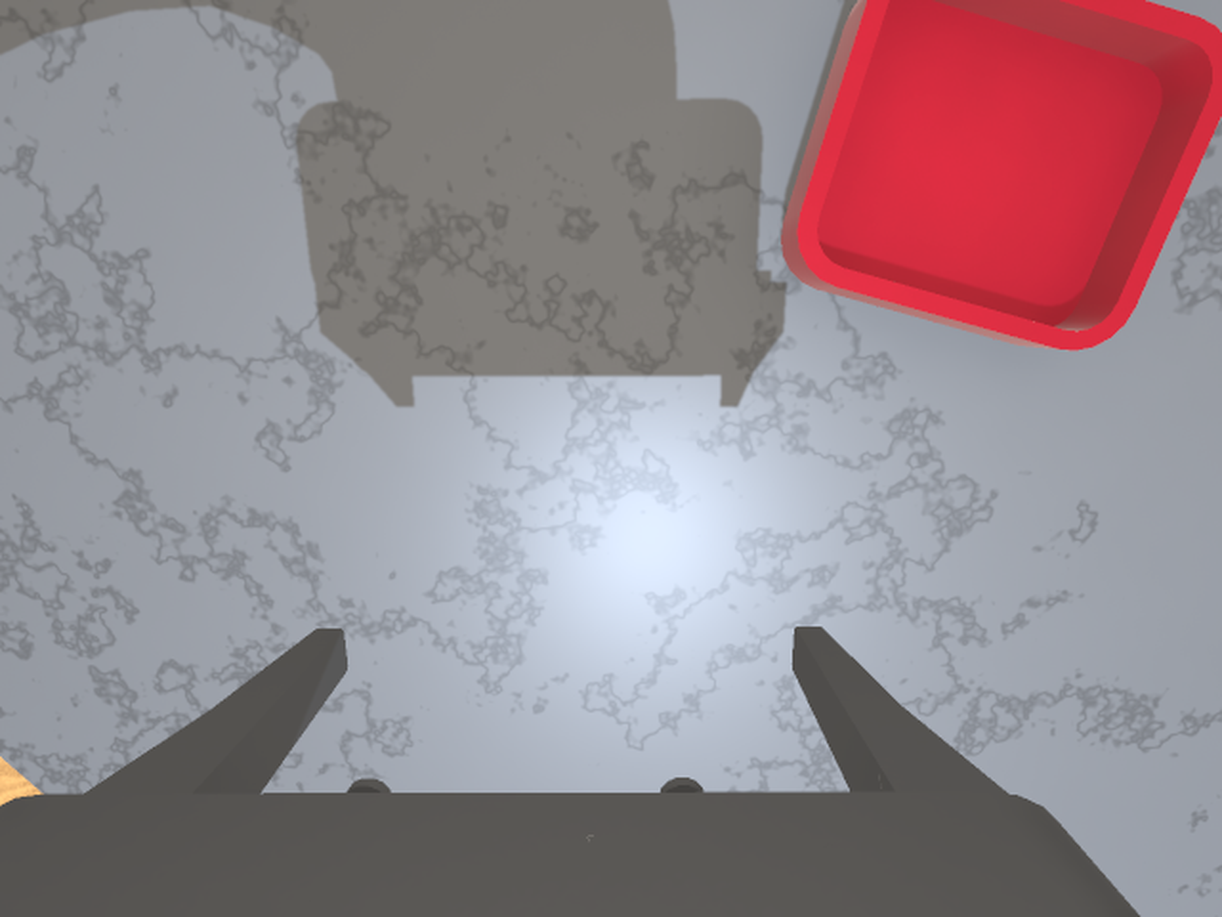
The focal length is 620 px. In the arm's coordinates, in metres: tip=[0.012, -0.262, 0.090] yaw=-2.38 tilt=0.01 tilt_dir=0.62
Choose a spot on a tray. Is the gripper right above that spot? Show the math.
Tray: pixel (1005, 161)
Where the gripper would land: (591, 504)
Error right in the image ≈ 0.132 m
Error up in the image ≈ 0.114 m
Image right, in the arm's axes = (cos(yaw), sin(yaw)) = (cos(-2.38), sin(-2.38)) = (-0.724, -0.690)
Image up, in the arm's axes = (-sin(yaw), cos(yaw)) = (0.690, -0.724)
Move = error right × image right + error up × image up = 0.132 × (-0.724, -0.690) + 0.114 × (0.690, -0.724) = (-0.017, -0.174) m
Target = tip + move = (0.012, -0.262) + (-0.017, -0.174) = (-0.005, -0.436) m
Distance to move = √((-0.017)² + (-0.174)²) = 0.175 m
Lined up (within 0.02 m)? 0.175 ≥ 0.02, so no
